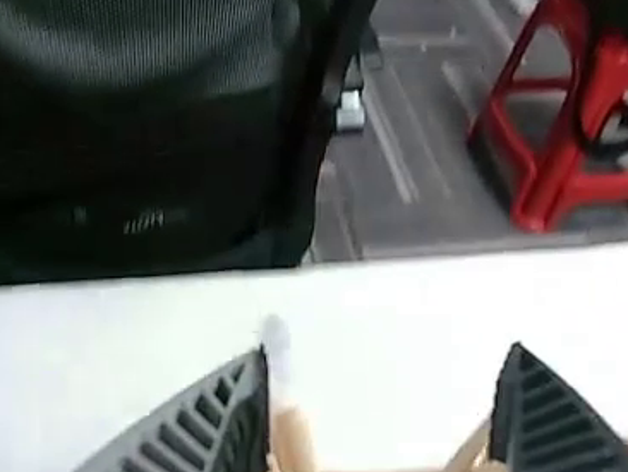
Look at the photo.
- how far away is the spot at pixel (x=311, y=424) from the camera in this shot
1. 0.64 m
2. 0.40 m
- 2
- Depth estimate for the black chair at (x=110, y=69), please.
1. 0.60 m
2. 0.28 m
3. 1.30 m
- 1
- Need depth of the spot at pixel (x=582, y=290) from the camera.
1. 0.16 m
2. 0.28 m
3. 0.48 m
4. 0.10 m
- 3
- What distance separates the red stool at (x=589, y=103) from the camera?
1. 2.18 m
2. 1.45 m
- 2
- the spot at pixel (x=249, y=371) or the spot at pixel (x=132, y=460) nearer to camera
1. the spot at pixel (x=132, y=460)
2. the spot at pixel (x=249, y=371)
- 1
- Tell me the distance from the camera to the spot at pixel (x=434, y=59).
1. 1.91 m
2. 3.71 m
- 1
